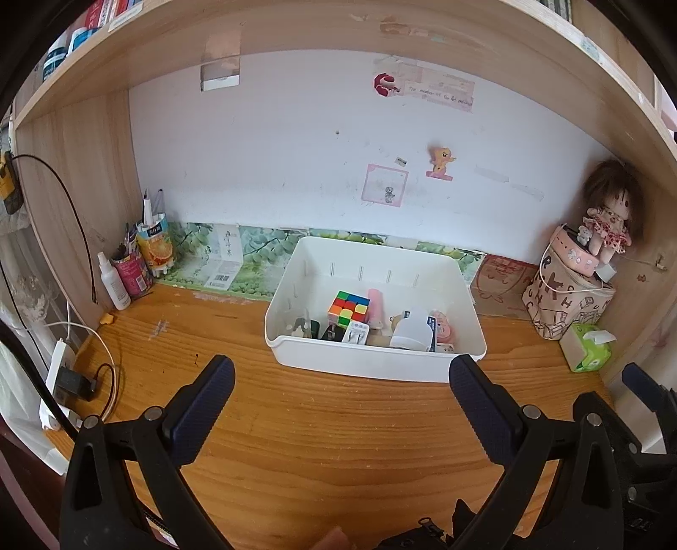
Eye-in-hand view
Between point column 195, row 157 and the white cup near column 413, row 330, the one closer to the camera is the white cup near column 413, row 330.
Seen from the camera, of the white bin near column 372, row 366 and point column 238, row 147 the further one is point column 238, row 147.
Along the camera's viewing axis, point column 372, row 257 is 50.9 cm out.
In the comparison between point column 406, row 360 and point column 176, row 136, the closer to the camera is point column 406, row 360.
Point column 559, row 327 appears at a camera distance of 41.1 cm.
